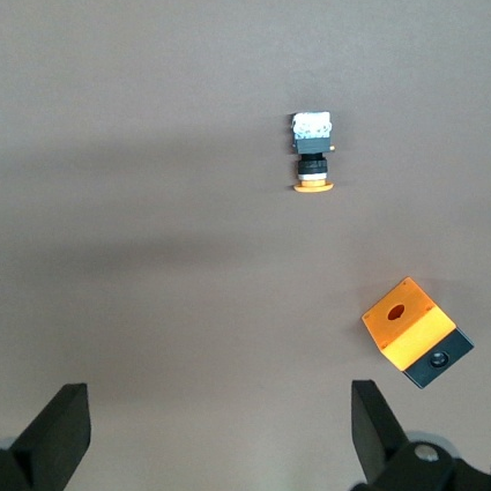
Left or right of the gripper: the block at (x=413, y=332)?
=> Right
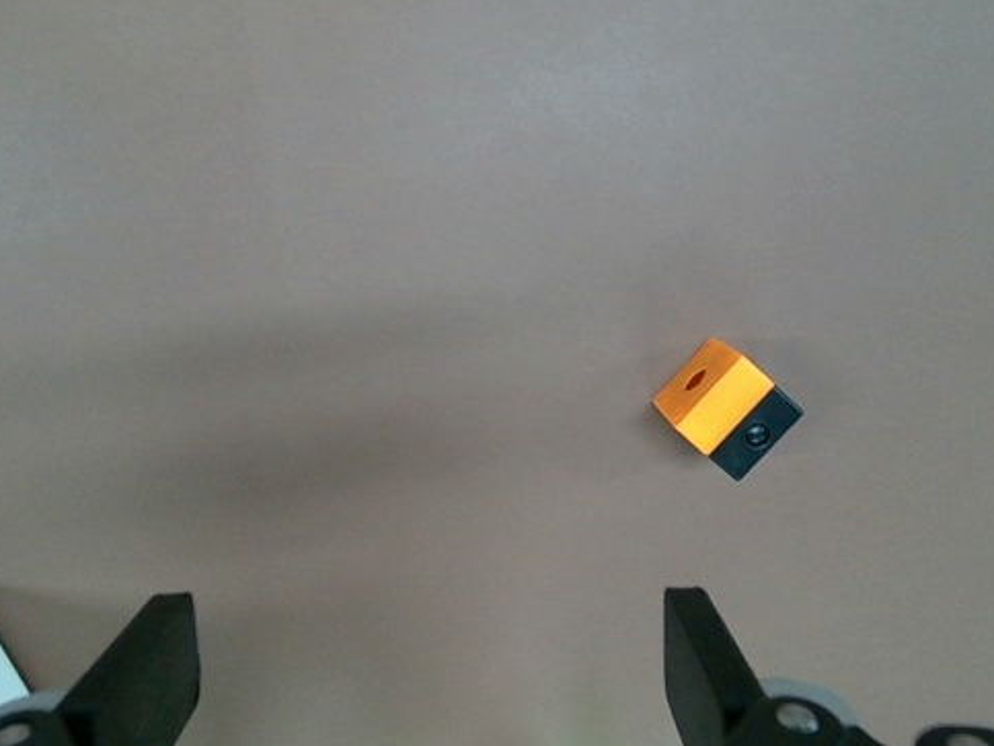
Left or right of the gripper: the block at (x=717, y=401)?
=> Right
